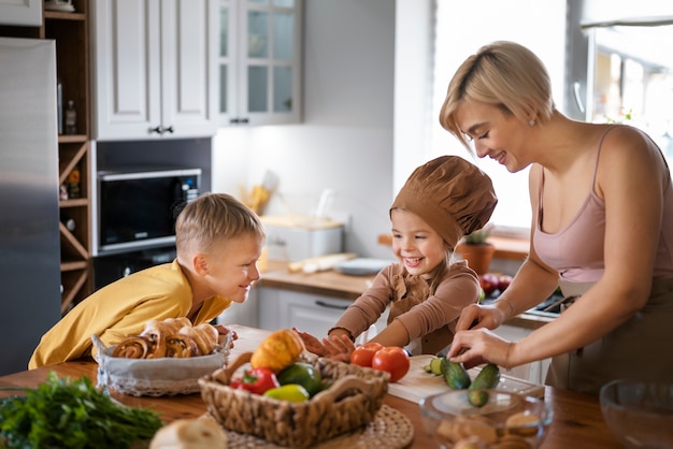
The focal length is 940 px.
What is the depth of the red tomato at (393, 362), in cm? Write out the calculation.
Opposite edges: (371, 364), (410, 364)
Actual size ≈ 7.8 cm
Apparent size = 410 - 371 = 39 px
Distance = focal length × actual size / apparent size = 940 × 7.8 / 39 = 188.0 cm
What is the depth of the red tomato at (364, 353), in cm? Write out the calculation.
Opposite edges: (350, 362), (382, 346)
Actual size ≈ 7.5 cm
Apparent size = √((382 - 350)² + (362 - 346)²) = 36 px
Distance = focal length × actual size / apparent size = 940 × 7.5 / 36 = 195.8 cm
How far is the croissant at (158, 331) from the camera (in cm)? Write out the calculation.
Opposite edges: (139, 335), (169, 323)
Actual size ≈ 6.4 cm
Apparent size = √((169 - 139)² + (335 - 323)²) = 32 px
Distance = focal length × actual size / apparent size = 940 × 6.4 / 32 = 188.0 cm
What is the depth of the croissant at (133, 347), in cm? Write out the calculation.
Opposite edges: (114, 348), (149, 349)
Actual size ≈ 6.9 cm
Apparent size = √((149 - 114)² + (349 - 348)²) = 35 px
Distance = focal length × actual size / apparent size = 940 × 6.9 / 35 = 185.3 cm
